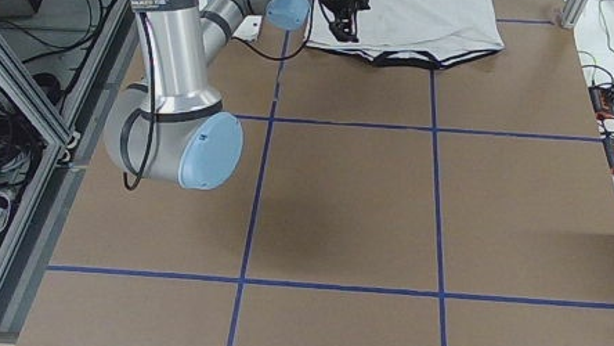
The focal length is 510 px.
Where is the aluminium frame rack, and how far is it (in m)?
(11, 83), 1.797 m
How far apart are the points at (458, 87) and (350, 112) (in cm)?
29.1
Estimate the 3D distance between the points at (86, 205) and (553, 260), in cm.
100.2
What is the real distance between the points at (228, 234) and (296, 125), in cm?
31.4
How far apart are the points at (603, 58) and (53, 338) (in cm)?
155.6
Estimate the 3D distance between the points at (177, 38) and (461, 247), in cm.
70.6
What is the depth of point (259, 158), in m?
1.19
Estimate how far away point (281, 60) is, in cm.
136.7
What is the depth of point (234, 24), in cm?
99.8
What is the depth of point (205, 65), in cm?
72.7
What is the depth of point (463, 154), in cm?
119.8
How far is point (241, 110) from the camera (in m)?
1.27
